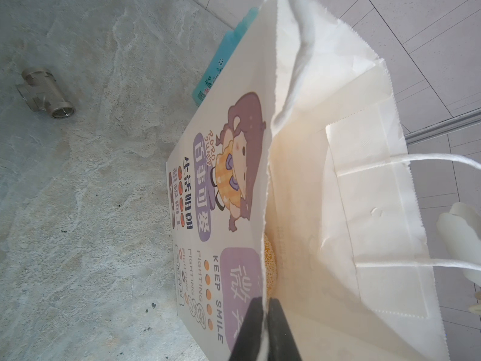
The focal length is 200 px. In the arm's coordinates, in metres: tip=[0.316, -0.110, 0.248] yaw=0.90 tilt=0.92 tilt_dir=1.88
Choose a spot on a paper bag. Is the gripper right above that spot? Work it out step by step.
Paper bag: pixel (254, 165)
Going straight down, the gripper lands at: (235, 295)
Error right in the picture ≈ -0.006 m (measured in the arm's xy plane; from this camera angle, the point appears right of the landing spot)
Error up in the picture ≈ 0.063 m
Picture right, in the arm's axes = (cos(yaw), sin(yaw)) = (cos(0.90), sin(0.90)) = (0.622, 0.783)
Picture up, in the arm's axes = (-sin(yaw), cos(yaw)) = (-0.783, 0.622)
Move = error right · picture right + error up · picture up = -0.006 · (0.622, 0.783) + 0.063 · (-0.783, 0.622) = (-0.053, 0.034) m
Goal = tip + move = (0.316, -0.110) + (-0.053, 0.034) = (0.263, -0.076) m
Distance to move = √((-0.053)² + 0.034²) = 0.063 m
Lined up (within 0.02 m)? 0.063 ≥ 0.02, so no
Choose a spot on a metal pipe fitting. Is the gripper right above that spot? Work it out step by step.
Metal pipe fitting: pixel (41, 93)
Going straight down, the gripper lands at: (235, 295)
Error right in the picture ≈ -0.147 m
Error up in the picture ≈ 0.184 m
Picture right, in the arm's axes = (cos(yaw), sin(yaw)) = (cos(0.90), sin(0.90)) = (0.622, 0.783)
Picture up, in the arm's axes = (-sin(yaw), cos(yaw)) = (-0.783, 0.622)
Move = error right · picture right + error up · picture up = -0.147 · (0.622, 0.783) + 0.184 · (-0.783, 0.622) = (-0.236, -0.001) m
Goal = tip + move = (0.316, -0.110) + (-0.236, -0.001) = (0.080, -0.111) m
Distance to move = √((-0.236)² + (-0.001)²) = 0.236 m
Lined up (within 0.02 m)? 0.236 ≥ 0.02, so no
